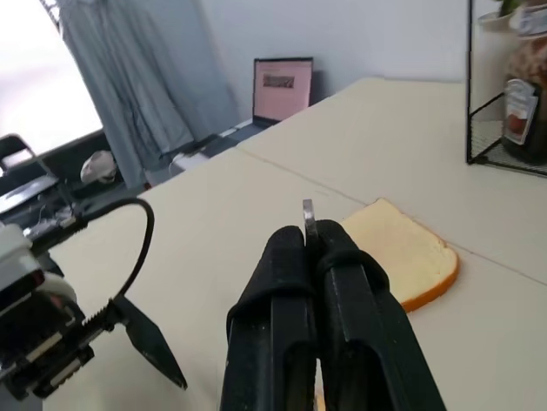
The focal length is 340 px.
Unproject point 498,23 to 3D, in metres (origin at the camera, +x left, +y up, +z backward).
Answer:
(-0.248, 0.200, -0.377)

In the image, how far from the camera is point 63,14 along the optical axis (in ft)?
3.68

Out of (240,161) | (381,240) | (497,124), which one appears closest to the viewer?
(381,240)

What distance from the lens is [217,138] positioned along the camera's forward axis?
1.21m

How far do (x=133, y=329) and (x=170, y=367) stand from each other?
0.04 meters

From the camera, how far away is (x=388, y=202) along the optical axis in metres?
0.40

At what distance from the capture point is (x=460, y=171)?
1.385 ft

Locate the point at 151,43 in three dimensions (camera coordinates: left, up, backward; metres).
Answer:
(0.463, 0.614, -1.292)

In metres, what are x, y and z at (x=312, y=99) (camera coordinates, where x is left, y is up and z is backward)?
(-0.122, 0.329, -1.069)

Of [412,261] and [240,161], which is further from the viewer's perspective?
[240,161]

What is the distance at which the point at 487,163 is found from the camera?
41.7 centimetres

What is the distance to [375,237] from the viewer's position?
1.162 ft

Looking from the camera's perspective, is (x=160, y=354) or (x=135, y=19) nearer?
(x=160, y=354)

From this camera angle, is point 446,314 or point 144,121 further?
point 144,121

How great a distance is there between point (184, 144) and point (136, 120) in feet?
0.67

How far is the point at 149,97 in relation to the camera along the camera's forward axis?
129.4cm

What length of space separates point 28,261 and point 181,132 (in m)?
1.26

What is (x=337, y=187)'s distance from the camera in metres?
0.47

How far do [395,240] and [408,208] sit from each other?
7.1 cm

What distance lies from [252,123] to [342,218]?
91.0 cm

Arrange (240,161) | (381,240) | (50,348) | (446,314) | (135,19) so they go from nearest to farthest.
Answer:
1. (50,348)
2. (446,314)
3. (381,240)
4. (240,161)
5. (135,19)

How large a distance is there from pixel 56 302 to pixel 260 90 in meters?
1.07

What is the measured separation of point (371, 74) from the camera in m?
0.84
